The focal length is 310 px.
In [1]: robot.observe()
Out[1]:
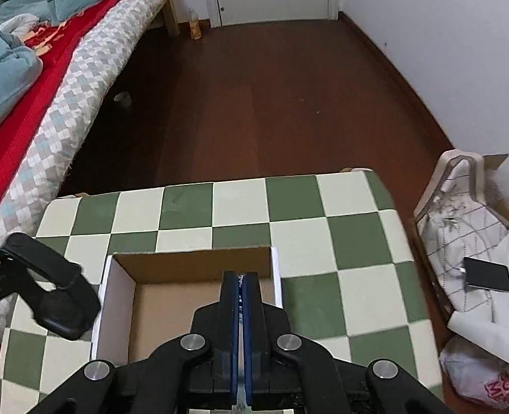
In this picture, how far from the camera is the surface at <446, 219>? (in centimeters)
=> 65.7
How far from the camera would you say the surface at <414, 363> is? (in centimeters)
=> 28.4
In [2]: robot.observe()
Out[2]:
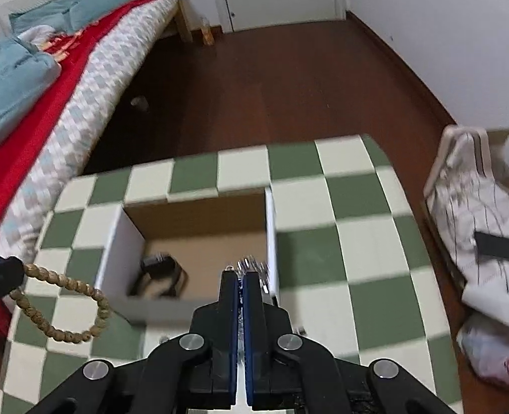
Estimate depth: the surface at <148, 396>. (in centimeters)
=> 5.9
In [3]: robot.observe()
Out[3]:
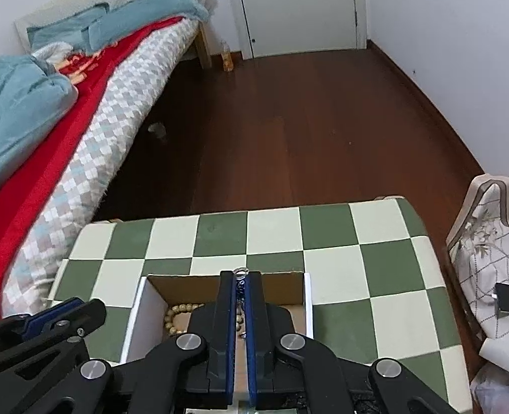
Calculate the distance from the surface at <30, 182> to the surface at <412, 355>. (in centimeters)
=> 76.4
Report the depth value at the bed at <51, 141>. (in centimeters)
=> 67.1
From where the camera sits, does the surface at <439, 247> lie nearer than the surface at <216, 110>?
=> Yes.
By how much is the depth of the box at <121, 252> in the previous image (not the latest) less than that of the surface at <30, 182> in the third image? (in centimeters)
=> 22.1
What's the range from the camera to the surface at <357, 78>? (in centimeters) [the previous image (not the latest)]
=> 141.6
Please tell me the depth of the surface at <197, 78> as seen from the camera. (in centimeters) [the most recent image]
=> 201.6
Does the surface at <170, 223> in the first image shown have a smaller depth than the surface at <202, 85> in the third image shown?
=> Yes.
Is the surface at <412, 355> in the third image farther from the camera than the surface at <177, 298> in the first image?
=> No.
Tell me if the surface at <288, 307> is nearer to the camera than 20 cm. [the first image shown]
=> No.
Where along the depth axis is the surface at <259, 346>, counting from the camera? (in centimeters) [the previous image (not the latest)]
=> 8.1
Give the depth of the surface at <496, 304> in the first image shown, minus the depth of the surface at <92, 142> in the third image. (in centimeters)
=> -17.8
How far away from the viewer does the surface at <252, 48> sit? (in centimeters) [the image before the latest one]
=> 179.2
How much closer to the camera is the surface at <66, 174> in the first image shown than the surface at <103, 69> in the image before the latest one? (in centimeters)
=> 24.3
